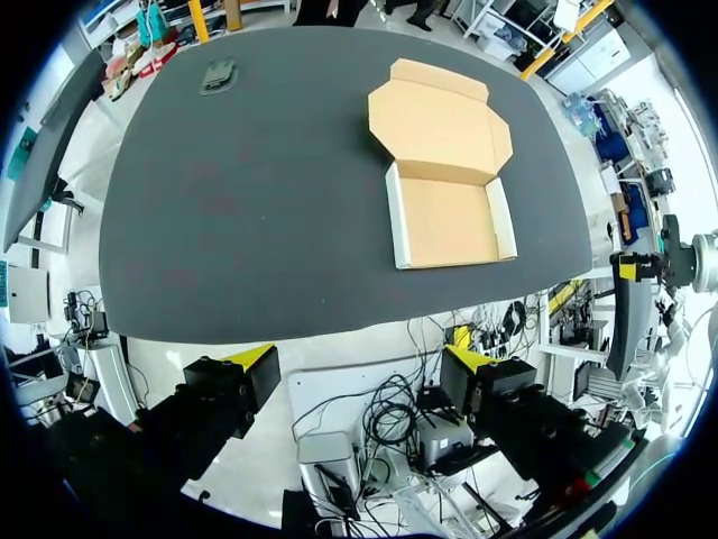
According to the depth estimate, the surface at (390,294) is 31.7 cm from the camera.
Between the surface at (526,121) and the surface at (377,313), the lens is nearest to the surface at (377,313).
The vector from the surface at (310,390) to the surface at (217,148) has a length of 93.8 cm.
